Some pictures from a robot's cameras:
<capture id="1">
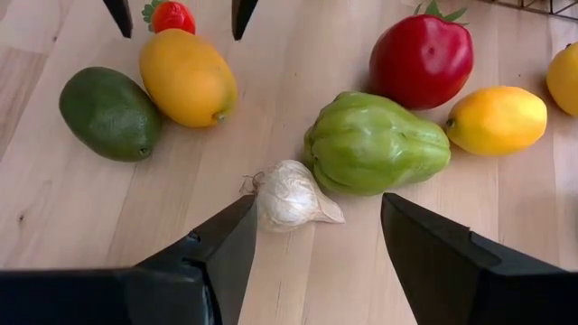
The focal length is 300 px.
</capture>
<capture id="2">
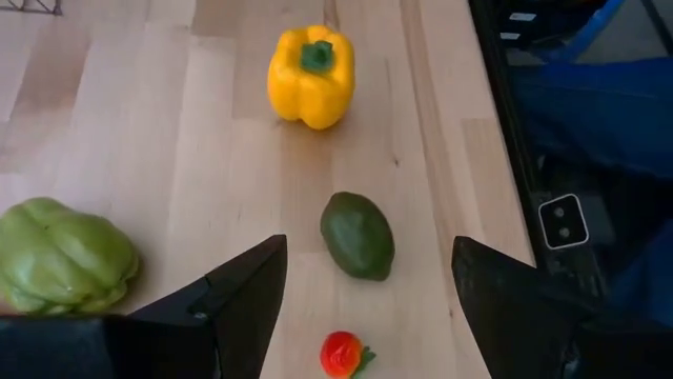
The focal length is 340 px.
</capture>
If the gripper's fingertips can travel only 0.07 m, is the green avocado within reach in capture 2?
no
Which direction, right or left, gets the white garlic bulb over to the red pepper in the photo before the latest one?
right
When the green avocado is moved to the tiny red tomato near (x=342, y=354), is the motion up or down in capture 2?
down
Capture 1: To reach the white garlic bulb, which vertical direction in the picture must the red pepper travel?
down
